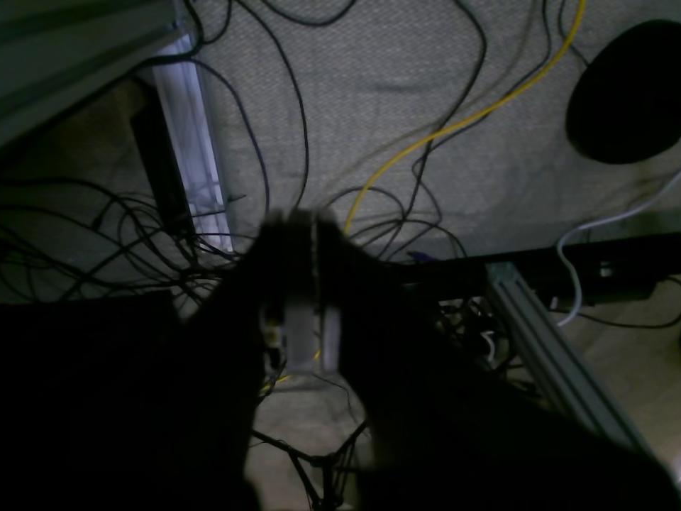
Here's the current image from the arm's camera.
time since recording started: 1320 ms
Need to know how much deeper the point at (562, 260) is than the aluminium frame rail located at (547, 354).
175 mm.

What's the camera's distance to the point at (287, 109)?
599 mm.

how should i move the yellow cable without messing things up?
lift it gently and free it from the dark cables around it first, rather than yanking it.

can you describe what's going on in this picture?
it's a dim view of a grey, fabric-like surface with lots of loose, tangled cables, most of them dark. metal rails and dark equipment sit around the edges, and a blurry dark shape fills the lower middle close to the camera.

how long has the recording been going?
it's been going for 1320 ms.

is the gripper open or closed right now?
hard to tell, too dark and blurry

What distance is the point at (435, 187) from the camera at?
718 mm.

